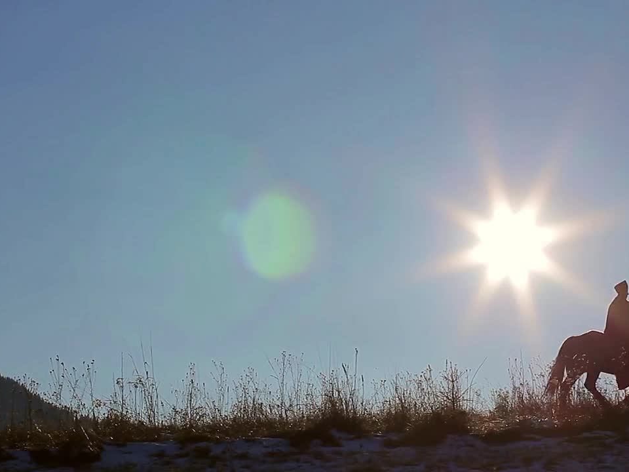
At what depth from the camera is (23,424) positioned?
11.5 metres

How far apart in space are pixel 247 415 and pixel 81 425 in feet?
7.50

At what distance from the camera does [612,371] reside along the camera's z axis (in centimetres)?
1507

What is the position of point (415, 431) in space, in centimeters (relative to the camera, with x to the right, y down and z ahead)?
(129, 248, 1083)

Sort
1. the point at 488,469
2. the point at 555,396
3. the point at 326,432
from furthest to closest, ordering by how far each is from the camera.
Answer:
1. the point at 555,396
2. the point at 326,432
3. the point at 488,469

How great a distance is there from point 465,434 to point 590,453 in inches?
70.6

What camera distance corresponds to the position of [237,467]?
922 centimetres

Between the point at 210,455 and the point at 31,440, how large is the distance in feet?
8.06

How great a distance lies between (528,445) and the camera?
10192mm

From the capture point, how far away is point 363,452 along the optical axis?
33.1 ft

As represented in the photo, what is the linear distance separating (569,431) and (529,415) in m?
1.79

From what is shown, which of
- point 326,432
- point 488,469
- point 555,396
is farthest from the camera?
point 555,396

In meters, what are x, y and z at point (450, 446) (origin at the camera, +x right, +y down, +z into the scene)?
(1.65, 2.54, 10.31)

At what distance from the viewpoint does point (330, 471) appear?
354 inches

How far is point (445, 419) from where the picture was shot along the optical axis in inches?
437

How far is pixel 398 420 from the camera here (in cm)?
1167

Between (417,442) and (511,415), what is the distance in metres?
2.84

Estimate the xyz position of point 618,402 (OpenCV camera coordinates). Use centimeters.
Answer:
(498, 274, 1385)

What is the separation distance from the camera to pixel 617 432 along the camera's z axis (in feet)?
35.2

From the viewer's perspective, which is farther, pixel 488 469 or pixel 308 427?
pixel 308 427

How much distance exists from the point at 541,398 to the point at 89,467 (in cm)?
781

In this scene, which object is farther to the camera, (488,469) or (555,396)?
(555,396)
